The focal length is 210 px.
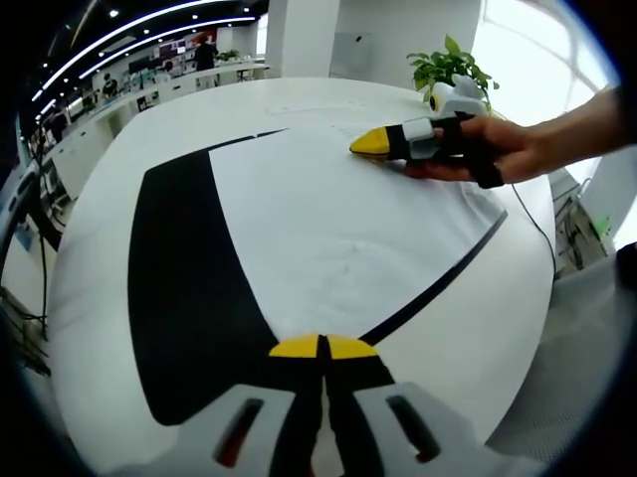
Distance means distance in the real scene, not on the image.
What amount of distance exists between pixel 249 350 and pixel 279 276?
2.22 inches

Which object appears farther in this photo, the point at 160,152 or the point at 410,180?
the point at 160,152

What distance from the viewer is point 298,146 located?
267 mm

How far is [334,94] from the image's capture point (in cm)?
55.6

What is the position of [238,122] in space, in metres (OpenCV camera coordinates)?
(-0.159, -0.223, 0.337)

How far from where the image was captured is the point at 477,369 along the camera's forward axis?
0.354 ft

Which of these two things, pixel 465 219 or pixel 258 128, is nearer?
pixel 465 219

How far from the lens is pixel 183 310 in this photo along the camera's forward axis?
0.121 m

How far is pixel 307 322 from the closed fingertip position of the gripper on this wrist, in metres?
0.018

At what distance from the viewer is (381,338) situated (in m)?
0.127

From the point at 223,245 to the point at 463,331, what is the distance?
0.211m

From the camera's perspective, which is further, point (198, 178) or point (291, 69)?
point (291, 69)

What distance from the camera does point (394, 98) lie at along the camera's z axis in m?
0.684

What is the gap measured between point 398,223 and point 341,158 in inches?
4.64

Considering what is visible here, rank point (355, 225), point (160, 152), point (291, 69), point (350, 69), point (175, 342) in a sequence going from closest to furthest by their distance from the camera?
point (175, 342), point (355, 225), point (160, 152), point (291, 69), point (350, 69)

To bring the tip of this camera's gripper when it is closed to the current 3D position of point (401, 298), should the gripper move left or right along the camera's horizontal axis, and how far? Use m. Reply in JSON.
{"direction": "right", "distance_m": 0.055}

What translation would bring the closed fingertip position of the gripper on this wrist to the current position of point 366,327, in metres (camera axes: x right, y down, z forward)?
(0.027, 0.000, 0.012)

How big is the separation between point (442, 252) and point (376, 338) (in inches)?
3.91

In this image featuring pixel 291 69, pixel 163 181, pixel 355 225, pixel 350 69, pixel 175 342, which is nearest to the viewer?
pixel 175 342

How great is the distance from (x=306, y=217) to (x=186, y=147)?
0.259m

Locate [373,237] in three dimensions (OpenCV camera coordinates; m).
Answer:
(0.044, -0.001, 0.174)

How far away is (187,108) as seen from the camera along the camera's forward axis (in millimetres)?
438

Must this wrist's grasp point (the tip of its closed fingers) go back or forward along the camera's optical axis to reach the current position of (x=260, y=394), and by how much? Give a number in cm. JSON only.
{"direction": "back", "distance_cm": 5.9}

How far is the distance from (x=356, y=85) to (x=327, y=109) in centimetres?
55.7

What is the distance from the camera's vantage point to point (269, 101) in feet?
1.453

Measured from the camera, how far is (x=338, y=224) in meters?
0.181

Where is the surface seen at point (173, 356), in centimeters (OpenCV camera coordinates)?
(-9.9, 8.0, 9.9)
